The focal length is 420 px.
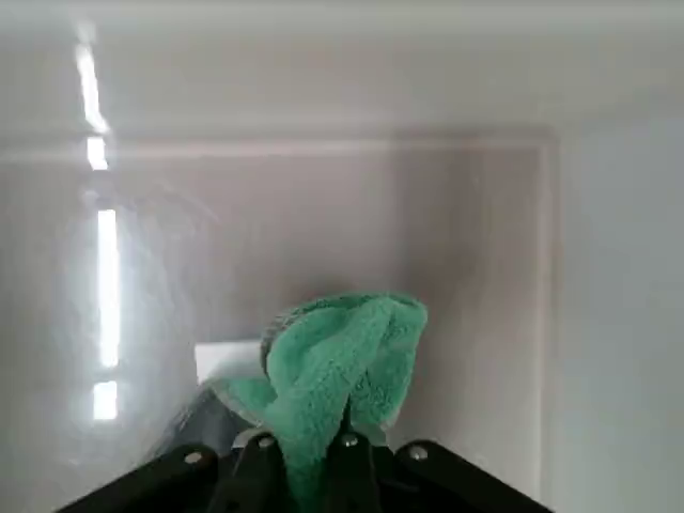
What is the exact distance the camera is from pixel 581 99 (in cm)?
19.2

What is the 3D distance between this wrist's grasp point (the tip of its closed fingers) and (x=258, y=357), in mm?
49

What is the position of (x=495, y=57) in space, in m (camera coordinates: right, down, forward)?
(0.068, -0.090, 0.184)

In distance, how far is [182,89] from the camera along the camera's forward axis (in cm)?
17.2

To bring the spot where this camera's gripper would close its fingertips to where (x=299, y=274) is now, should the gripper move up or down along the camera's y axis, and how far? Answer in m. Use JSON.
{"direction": "up", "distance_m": 0.047}

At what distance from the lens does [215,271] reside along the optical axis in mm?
185

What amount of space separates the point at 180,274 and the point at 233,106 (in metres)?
0.077

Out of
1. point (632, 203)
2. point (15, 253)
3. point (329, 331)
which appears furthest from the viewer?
point (632, 203)

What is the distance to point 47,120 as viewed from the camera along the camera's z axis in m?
0.168

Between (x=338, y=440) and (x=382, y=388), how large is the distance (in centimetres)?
2.9

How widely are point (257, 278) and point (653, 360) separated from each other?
214 mm

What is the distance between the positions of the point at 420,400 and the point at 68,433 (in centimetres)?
16.7

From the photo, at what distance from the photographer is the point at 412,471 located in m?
0.098

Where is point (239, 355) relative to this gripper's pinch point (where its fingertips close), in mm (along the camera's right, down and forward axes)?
(-40, -9, 37)

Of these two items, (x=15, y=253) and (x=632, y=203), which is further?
(x=632, y=203)

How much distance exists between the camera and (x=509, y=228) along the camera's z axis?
0.196m

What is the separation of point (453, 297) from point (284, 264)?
8.1 cm

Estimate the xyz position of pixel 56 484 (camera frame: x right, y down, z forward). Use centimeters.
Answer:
(-13.5, 10.7, 19.4)

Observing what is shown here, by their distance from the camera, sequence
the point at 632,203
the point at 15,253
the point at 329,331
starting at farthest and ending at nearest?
1. the point at 632,203
2. the point at 15,253
3. the point at 329,331

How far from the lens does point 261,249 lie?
185mm

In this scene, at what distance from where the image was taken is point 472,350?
0.204 metres

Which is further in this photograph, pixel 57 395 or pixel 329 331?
pixel 57 395

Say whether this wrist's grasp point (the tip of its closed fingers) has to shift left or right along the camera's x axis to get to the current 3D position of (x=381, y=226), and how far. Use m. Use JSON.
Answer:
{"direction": "right", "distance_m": 0.026}

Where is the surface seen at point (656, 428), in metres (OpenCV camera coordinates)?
(0.175, 0.095, 0.229)

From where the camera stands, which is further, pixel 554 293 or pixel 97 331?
pixel 554 293

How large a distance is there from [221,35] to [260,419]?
152 millimetres

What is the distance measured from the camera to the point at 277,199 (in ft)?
0.598
